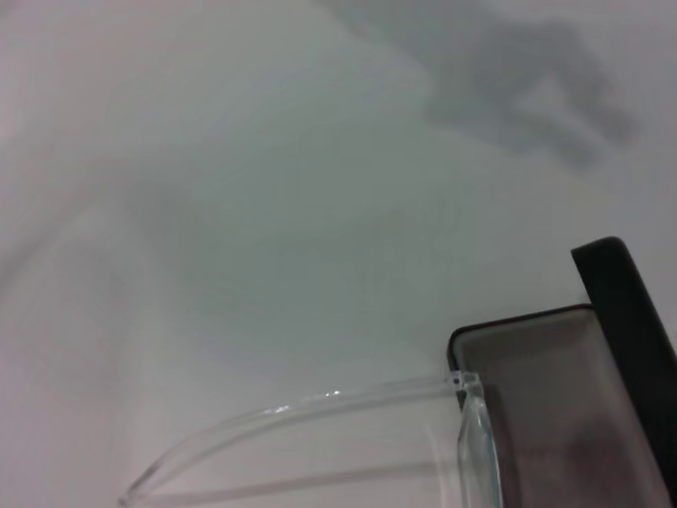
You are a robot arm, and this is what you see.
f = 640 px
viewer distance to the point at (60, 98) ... 33.4 centimeters
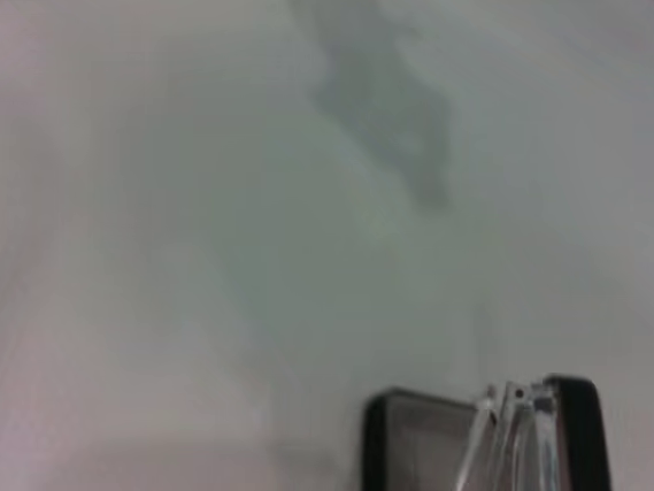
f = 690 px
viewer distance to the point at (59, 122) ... 24.5 centimeters
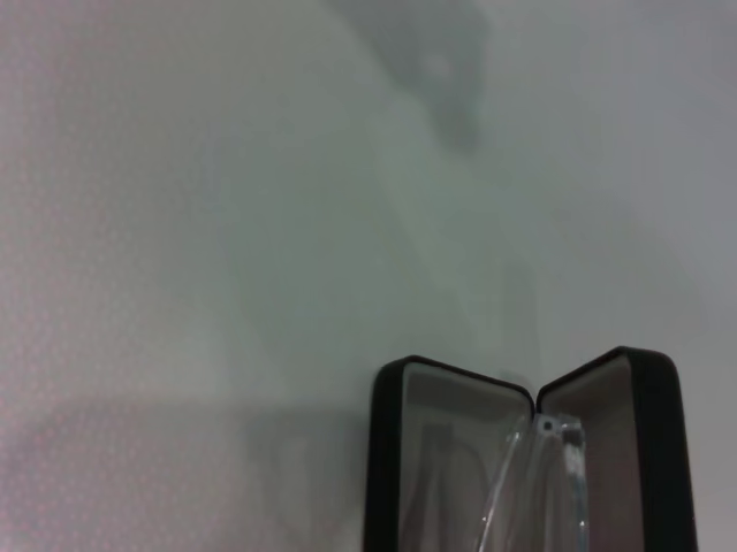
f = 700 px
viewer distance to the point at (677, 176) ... 37.9 centimeters
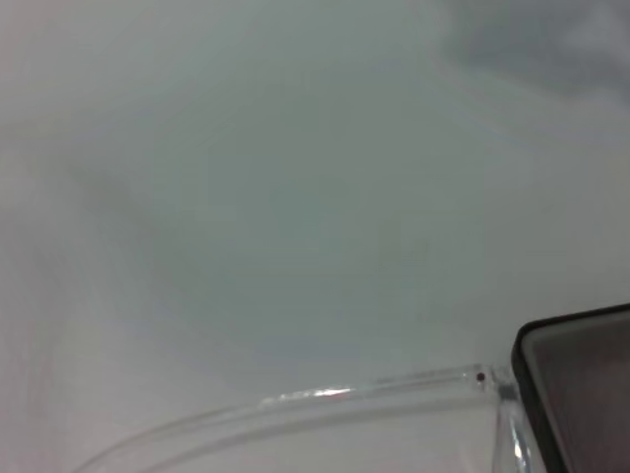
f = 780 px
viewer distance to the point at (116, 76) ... 28.5 centimeters
